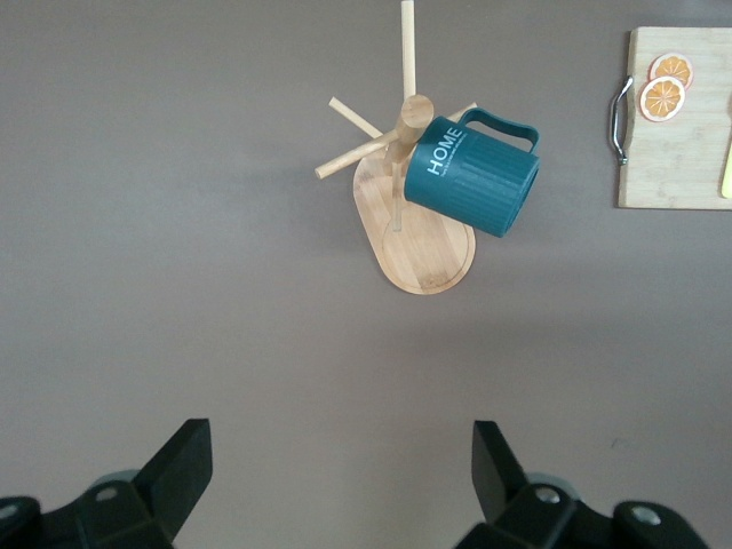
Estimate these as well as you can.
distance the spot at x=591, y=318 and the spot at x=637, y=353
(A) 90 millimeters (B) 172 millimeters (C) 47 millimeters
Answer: A
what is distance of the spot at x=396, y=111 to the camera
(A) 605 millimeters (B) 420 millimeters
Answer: A
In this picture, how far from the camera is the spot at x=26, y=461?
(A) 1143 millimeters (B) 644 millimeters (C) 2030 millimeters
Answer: B
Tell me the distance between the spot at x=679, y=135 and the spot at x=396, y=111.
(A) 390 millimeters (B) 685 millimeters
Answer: A
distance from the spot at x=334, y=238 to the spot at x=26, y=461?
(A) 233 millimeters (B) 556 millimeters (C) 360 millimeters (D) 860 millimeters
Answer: B
